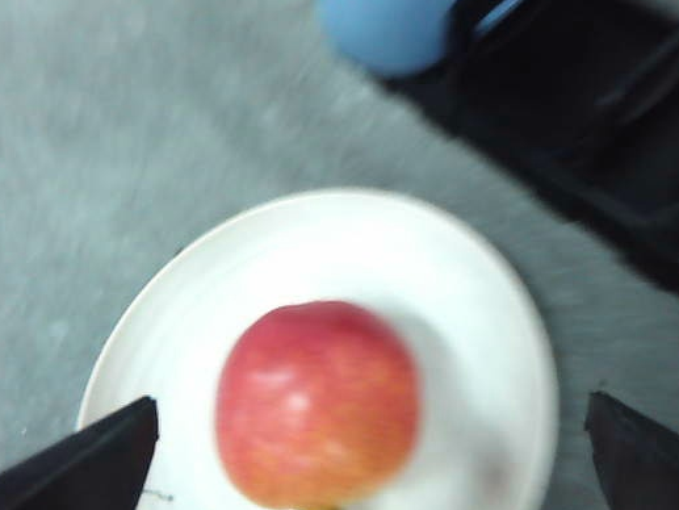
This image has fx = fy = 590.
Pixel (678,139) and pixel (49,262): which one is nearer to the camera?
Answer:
pixel (678,139)
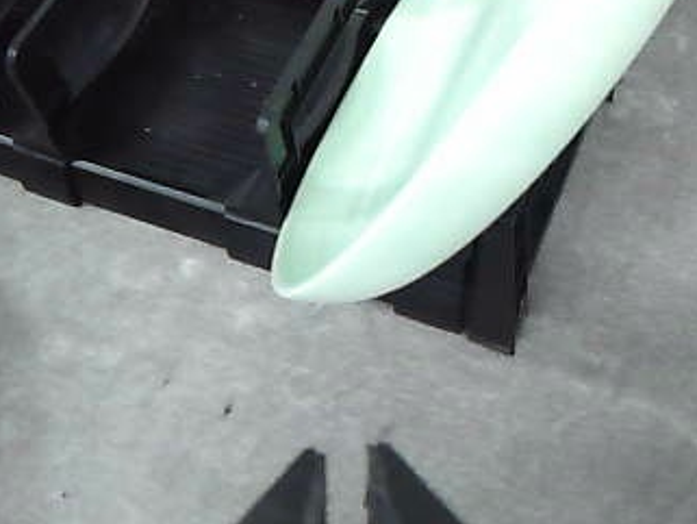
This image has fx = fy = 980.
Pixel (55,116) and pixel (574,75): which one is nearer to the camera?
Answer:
pixel (574,75)
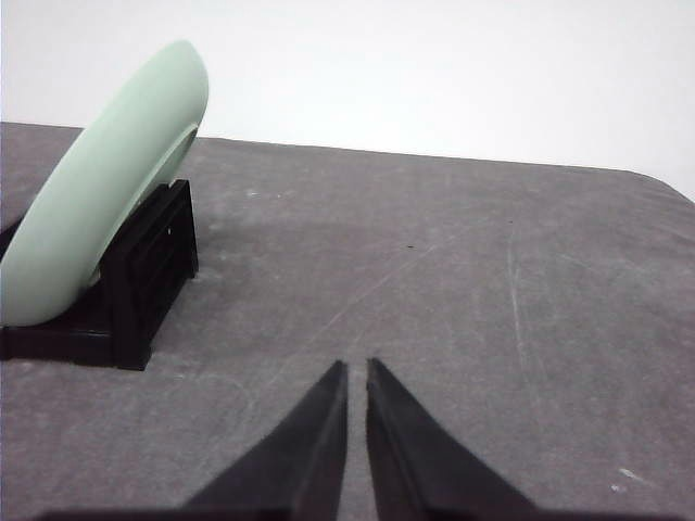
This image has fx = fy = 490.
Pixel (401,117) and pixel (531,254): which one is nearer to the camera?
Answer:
pixel (531,254)
